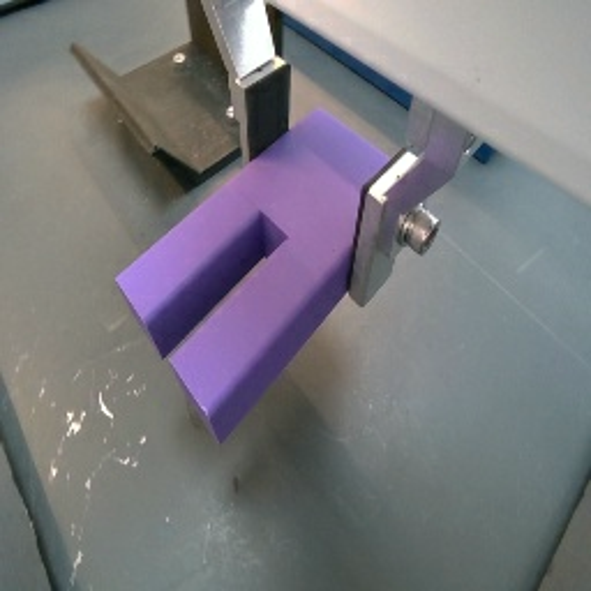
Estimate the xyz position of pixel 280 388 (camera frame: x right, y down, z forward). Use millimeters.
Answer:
(-4, 36, 189)

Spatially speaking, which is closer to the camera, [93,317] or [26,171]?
[93,317]

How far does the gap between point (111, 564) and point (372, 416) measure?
0.421 feet

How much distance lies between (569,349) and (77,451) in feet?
0.869

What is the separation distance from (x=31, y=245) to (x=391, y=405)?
0.230 metres

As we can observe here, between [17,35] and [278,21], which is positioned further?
[17,35]

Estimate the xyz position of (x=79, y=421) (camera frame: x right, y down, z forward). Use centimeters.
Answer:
(-10.4, 4.6, 17.9)

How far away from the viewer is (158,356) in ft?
0.642

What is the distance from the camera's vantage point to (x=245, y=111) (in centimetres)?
14.3

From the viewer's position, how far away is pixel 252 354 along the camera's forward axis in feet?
0.371

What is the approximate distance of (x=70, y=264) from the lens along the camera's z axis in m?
0.221

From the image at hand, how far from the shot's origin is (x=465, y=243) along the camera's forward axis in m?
0.237

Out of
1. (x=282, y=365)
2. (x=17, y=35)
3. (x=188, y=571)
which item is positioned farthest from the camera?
(x=17, y=35)

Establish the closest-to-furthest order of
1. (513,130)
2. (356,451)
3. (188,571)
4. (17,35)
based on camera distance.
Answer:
(513,130) < (188,571) < (356,451) < (17,35)

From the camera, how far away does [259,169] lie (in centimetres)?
14.8

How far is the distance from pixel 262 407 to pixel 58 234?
0.526 ft

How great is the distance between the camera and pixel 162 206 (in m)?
0.245

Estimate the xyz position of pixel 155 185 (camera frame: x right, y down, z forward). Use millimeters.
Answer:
(-93, -59, 253)

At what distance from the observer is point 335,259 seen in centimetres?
12.9

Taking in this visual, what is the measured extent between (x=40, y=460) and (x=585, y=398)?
10.91 inches

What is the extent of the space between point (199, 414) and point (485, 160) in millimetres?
259

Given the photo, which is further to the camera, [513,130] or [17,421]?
[17,421]

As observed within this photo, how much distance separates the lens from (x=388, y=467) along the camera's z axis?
0.567 feet
